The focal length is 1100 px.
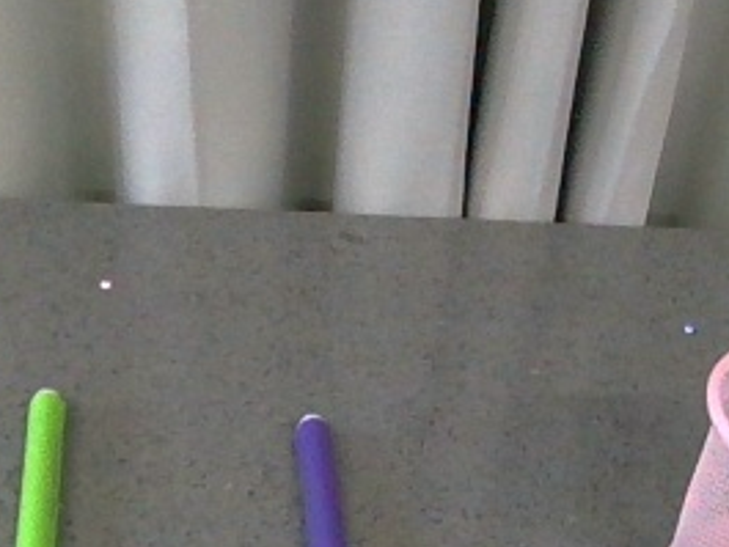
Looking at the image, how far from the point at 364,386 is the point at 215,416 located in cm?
7.5

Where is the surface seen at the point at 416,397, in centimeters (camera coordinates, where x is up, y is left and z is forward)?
(-5.8, -2.4, 53.3)

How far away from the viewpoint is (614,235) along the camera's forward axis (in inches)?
26.39

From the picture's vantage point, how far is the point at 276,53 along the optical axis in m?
0.62

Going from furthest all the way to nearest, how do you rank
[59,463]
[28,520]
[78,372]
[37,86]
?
[37,86] → [78,372] → [59,463] → [28,520]

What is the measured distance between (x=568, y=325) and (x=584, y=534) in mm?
147

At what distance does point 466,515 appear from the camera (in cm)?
47.4

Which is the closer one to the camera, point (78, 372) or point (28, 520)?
point (28, 520)

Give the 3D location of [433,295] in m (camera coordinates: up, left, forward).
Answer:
(-0.011, -0.037, 0.604)

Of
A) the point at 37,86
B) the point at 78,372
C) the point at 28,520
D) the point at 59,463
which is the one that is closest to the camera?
the point at 28,520

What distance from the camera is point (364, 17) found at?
0.60 metres

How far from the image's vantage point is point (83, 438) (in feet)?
1.61

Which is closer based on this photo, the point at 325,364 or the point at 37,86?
the point at 325,364

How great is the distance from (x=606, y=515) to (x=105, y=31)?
38.0 cm

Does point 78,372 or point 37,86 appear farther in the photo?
point 37,86

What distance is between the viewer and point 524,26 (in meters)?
0.60

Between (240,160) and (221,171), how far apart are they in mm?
13

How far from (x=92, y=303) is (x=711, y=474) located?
32.2 centimetres

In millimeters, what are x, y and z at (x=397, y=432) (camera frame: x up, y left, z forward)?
(-72, -15, 512)

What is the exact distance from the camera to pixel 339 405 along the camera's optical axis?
52.5cm

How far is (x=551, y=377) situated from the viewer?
55.3 cm

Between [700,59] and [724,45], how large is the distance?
20 mm

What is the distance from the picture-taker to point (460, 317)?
0.59 metres
